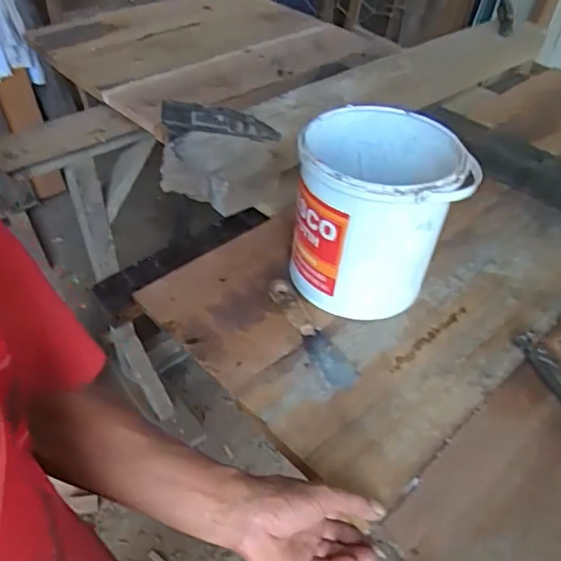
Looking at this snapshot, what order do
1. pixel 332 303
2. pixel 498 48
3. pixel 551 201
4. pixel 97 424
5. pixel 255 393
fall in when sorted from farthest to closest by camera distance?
1. pixel 498 48
2. pixel 551 201
3. pixel 332 303
4. pixel 255 393
5. pixel 97 424

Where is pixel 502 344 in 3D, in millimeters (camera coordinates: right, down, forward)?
(265, 77, 625)

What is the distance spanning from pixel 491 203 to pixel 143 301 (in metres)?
0.58

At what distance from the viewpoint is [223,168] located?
741mm

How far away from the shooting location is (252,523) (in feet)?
1.38

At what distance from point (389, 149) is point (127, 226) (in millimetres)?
1134

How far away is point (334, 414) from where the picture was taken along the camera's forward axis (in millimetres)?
532

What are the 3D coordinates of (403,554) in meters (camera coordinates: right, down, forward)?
(0.107, 0.239, 0.445)

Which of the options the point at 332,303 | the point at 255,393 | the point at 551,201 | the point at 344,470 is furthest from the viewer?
the point at 551,201

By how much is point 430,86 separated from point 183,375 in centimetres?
114.8

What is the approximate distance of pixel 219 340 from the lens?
0.61 meters

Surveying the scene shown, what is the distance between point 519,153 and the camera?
87.3 cm

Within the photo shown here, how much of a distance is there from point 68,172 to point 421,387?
2.873ft

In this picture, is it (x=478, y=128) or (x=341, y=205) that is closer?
(x=341, y=205)

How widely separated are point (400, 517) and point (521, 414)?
0.19 metres

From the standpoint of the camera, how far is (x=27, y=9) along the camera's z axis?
2.08 metres

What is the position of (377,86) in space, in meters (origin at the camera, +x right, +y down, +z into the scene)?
(0.174, -0.349, 0.950)

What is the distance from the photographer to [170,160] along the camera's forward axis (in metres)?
0.73

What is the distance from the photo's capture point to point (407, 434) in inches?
20.77

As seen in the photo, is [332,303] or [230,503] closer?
[230,503]

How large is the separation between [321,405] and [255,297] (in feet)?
0.59

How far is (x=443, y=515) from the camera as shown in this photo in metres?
0.47

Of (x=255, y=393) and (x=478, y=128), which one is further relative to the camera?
(x=478, y=128)
